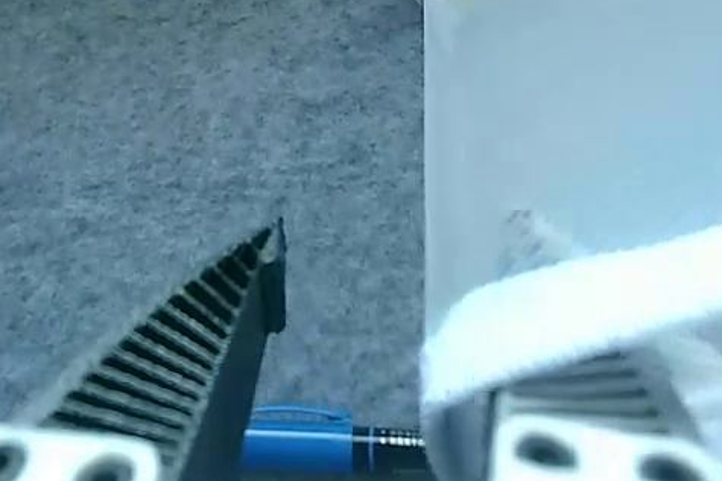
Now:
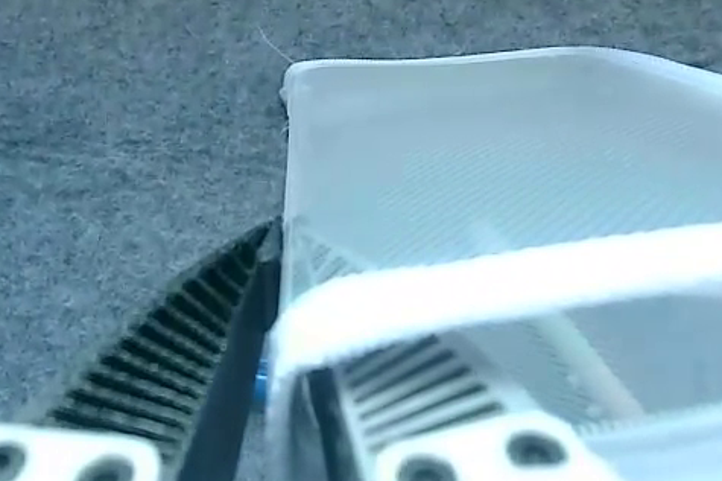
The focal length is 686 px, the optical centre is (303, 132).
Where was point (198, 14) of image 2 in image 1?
[165, 53]
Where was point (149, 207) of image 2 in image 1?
[113, 252]
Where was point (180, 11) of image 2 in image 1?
[146, 53]
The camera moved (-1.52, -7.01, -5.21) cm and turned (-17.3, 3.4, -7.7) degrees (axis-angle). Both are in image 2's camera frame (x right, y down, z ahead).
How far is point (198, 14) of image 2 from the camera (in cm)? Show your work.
Match in image 1: (165, 53)
Lens distortion: small
Corrected for the turn = (165, 53) rotated by (17.3, -3.4, 7.7) degrees = (135, -197)
Parallax in y = -197 - 14 = -211 px
Pixels from centre = -197 - 132 = -329 px
Depth = (focal length × move down - pixels from centre × move ahead) / parallax = (686 × (-7.01) - (-329) × (-5.21)) / (-211) = (-4808.86 - 1714.09) / (-211) = -6522.95 / (-211) = 30.9 cm
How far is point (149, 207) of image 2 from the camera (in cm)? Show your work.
Match in image 1: (113, 252)
Lens distortion: small
Corrected for the turn = (113, 252) rotated by (17.3, -3.4, 7.7) degrees = (68, 14)
Parallax in y = 14 - 207 = -193 px
Pixels from centre = 14 - 132 = -118 px
Depth = (focal length × move down - pixels from centre × move ahead) / parallax = (686 × (-7.01) - (-118) × (-5.21)) / (-193) = (-4808.86 - 614.78) / (-193) = -5423.64 / (-193) = 28.1 cm
